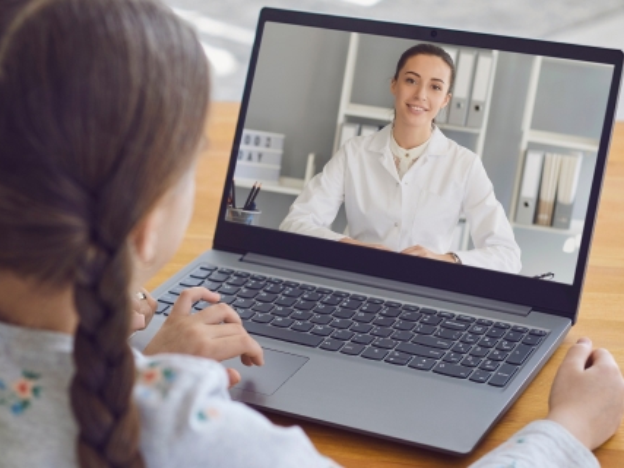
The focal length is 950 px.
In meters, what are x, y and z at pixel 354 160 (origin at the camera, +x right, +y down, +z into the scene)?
(0.04, -0.08, 1.01)

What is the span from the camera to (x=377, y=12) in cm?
445

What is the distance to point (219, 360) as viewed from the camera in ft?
2.58

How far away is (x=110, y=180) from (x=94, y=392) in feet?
0.37

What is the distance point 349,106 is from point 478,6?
12.2ft

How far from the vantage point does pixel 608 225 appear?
51.8 inches

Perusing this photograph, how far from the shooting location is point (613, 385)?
0.78 m

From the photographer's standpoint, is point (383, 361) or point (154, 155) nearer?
point (154, 155)

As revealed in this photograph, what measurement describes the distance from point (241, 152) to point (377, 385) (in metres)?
0.36

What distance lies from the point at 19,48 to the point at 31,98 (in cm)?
3

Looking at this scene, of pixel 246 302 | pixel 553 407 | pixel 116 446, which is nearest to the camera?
pixel 116 446

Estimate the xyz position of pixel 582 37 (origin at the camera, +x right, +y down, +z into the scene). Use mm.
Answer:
(1199, -875, 4346)

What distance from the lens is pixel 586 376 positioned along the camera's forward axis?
2.57 ft

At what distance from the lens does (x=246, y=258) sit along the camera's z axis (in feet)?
3.49

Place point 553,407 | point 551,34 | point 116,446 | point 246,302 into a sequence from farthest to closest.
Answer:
point 551,34 > point 246,302 > point 553,407 > point 116,446

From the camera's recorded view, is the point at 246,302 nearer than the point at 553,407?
No

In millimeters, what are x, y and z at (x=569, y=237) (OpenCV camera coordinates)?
(252, 4, 960)

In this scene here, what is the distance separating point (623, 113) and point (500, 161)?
10.6 feet

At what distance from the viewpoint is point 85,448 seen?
51 centimetres

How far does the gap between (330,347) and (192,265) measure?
247mm

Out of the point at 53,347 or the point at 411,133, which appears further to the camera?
the point at 411,133

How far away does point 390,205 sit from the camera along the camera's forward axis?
100 centimetres

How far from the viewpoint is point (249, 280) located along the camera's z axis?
1007 millimetres
